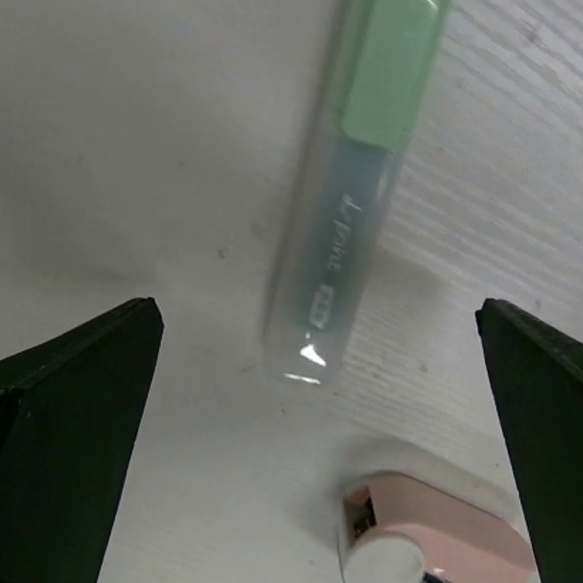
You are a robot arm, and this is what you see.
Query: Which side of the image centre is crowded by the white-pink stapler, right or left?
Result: right
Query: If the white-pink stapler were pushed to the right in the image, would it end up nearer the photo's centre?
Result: no
